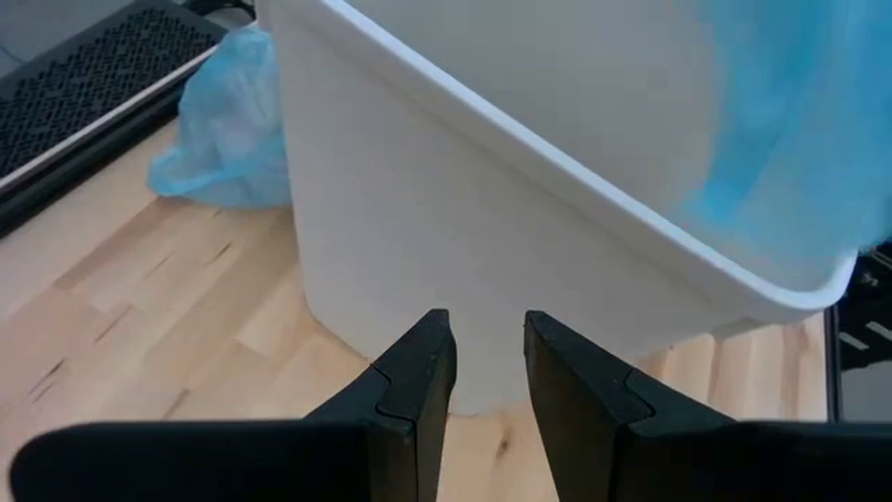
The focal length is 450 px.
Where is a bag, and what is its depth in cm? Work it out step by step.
Pixel: (225, 166)
Edges: (218, 48), (218, 205)
Size in pixels = 205 - 48 = 157 px
Actual size ≈ 14.0 cm
Distance from the camera = focal length * actual size / size in pixels = 450 * 14.0 / 157 = 40.1 cm
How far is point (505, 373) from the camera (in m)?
0.255
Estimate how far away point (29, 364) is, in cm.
30.2
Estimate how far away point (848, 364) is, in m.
0.717
